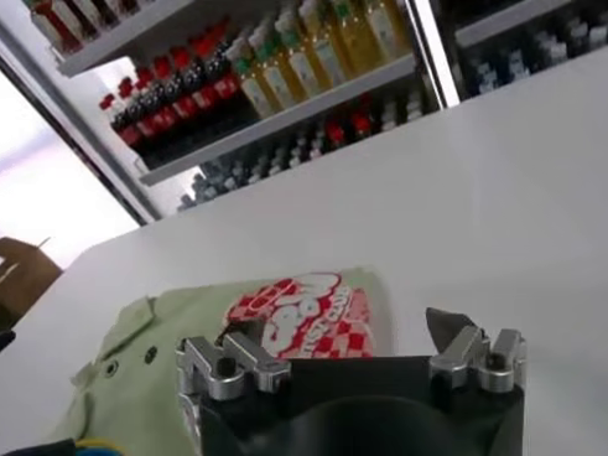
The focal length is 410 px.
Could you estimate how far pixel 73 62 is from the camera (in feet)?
3.758

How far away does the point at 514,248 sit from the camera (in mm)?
280

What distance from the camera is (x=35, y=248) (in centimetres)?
246.5

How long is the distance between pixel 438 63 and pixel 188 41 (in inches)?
30.99

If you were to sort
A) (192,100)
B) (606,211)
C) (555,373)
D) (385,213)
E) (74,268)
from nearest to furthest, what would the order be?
(555,373) → (606,211) → (385,213) → (74,268) → (192,100)

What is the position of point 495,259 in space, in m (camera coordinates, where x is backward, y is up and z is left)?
(-0.281, -0.022, -0.137)

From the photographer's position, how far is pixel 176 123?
1.190 m

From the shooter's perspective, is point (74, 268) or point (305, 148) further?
point (305, 148)

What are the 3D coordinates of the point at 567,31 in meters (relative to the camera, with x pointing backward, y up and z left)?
(-0.930, 0.470, -0.631)

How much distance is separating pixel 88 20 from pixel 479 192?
3.817ft

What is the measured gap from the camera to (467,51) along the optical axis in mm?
1115

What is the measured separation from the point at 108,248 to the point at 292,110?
1.883 feet

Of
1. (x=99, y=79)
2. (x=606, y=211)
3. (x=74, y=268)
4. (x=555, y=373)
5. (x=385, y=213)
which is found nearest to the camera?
(x=555, y=373)

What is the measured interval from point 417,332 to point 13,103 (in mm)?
2365

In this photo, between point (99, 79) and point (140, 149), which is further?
point (99, 79)

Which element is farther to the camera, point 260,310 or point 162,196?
point 162,196

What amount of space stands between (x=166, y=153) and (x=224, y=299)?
0.961m

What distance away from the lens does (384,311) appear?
0.984 feet

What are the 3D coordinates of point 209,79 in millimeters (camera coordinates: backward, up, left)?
(-1100, 387, 244)

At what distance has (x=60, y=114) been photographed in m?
1.992

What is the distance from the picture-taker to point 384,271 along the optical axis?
33.1 cm

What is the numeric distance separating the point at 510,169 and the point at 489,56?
3.052 ft

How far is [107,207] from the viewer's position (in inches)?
92.47
